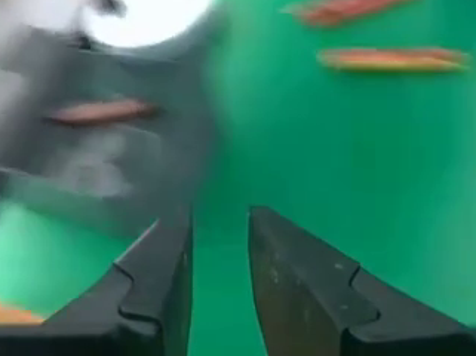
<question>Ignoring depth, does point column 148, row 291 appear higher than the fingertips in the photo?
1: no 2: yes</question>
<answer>1</answer>
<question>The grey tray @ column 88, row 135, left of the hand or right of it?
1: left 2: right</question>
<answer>1</answer>
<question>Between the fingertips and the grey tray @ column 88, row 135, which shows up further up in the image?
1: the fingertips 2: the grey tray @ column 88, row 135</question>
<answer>2</answer>
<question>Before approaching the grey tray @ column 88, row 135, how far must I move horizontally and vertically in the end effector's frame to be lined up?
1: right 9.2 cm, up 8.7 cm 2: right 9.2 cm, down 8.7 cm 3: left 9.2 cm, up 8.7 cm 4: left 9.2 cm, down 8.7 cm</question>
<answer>4</answer>
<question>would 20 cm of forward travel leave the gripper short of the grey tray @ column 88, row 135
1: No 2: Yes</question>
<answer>2</answer>
